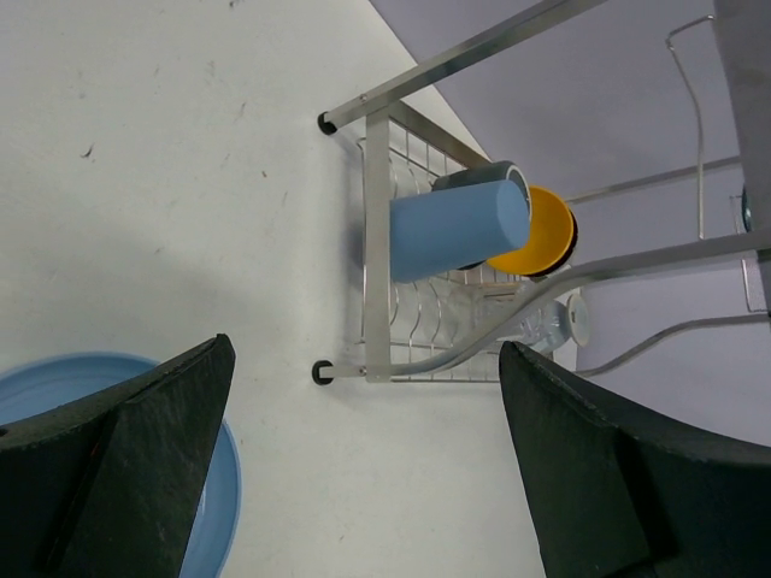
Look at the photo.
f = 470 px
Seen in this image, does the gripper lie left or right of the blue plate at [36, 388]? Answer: Right.
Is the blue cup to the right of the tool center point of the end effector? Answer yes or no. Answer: Yes.
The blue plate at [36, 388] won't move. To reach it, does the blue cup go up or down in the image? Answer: Down.
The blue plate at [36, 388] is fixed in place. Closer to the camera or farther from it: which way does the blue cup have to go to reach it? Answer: Closer.
